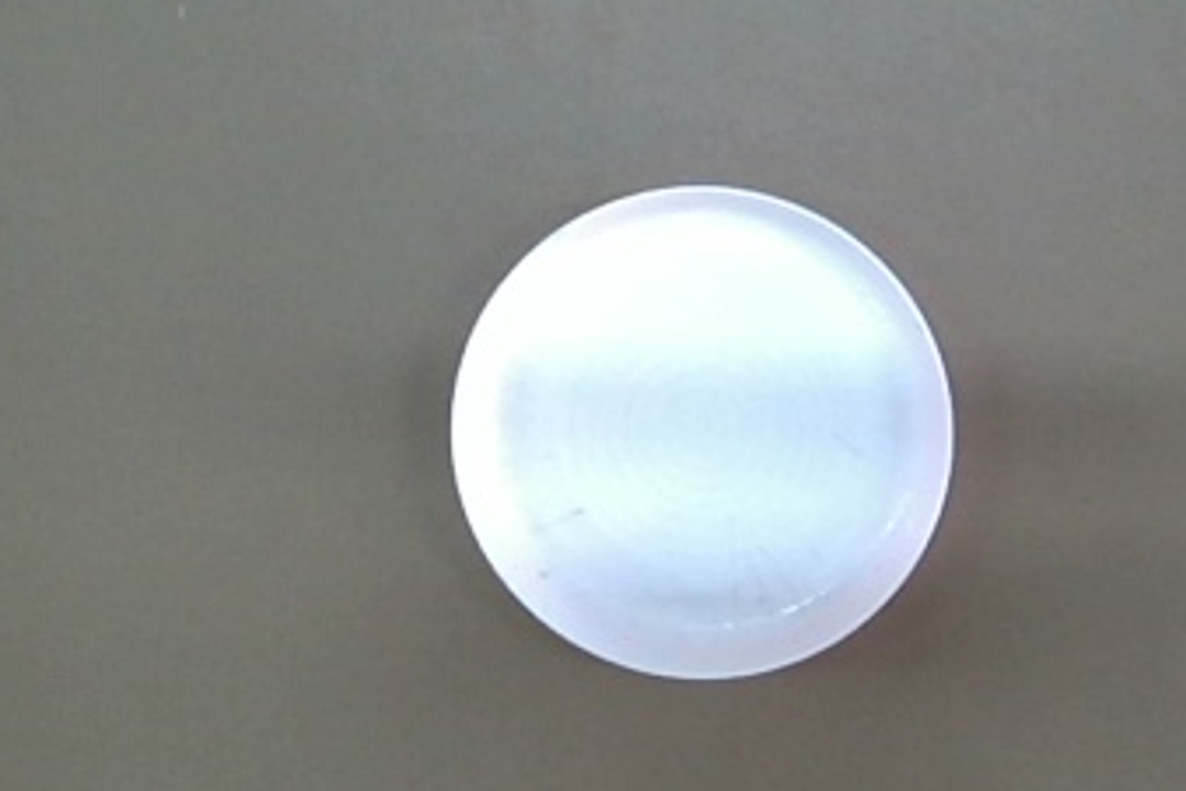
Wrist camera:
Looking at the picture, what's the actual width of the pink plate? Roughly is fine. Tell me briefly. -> Looks like 19 cm.
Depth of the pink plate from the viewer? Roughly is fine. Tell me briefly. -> About 52 cm.
